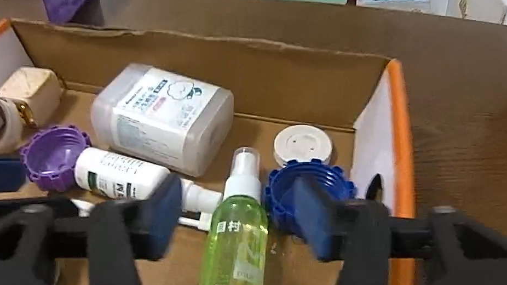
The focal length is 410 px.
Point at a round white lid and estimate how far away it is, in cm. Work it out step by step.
Pixel: (301, 143)
Edge pixels: (273, 146), (332, 142)
Size in pixels = √((332 − 273)² + (146 − 142)²) = 59 px
Real size ≈ 4.1 cm
Distance = focal length × real size / size in pixels = 410 × 4.1 / 59 = 28.5 cm
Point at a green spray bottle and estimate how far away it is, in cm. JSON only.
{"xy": [236, 238], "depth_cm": 19.8}
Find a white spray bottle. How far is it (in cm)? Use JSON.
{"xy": [121, 176], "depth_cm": 23.6}
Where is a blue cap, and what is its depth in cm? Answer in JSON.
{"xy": [282, 187], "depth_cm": 23.8}
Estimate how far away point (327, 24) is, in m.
0.438
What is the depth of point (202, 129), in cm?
25.1
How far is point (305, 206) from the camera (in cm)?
11.2
